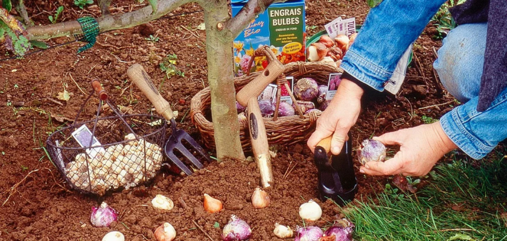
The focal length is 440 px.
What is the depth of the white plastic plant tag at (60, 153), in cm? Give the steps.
Opposite edges: (56, 140), (63, 168)
True size ≈ 13.6 cm
Size in pixels = √((63 - 56)² + (168 - 140)²) = 29 px
Depth = focal length · true size / size in pixels = 440 · 13.6 / 29 = 206.3 cm
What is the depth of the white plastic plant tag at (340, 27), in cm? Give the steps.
Opposite edges: (325, 29), (355, 24)
True size ≈ 20.7 cm
Size in pixels = √((355 - 325)² + (29 - 24)²) = 30 px
Depth = focal length · true size / size in pixels = 440 · 20.7 / 30 = 303.6 cm
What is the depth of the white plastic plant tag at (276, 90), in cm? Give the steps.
Opposite edges: (258, 99), (292, 99)
True size ≈ 19.4 cm
Size in pixels = 292 - 258 = 34 px
Depth = focal length · true size / size in pixels = 440 · 19.4 / 34 = 251.1 cm
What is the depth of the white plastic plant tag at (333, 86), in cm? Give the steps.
Opposite edges: (335, 73), (330, 100)
True size ≈ 15.4 cm
Size in pixels = √((335 - 330)² + (100 - 73)²) = 27 px
Depth = focal length · true size / size in pixels = 440 · 15.4 / 27 = 251.0 cm
